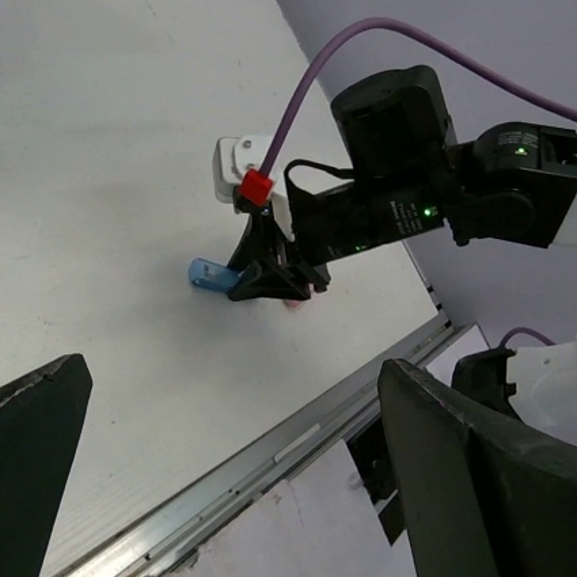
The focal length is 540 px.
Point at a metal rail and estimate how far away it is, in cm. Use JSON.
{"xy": [274, 452], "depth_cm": 48.4}
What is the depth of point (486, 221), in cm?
35.6
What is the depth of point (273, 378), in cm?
51.4
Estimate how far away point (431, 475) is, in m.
0.106
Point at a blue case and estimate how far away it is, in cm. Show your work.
Location: (211, 273)
Edge pixels: (188, 269), (235, 283)
Apparent span = sqrt((235 - 188)^2 + (283 - 269)^2) = 49 px
Physical span ≈ 4.5 cm
Depth = focal length * physical span / apparent span = 540 * 4.5 / 49 = 49.6 cm
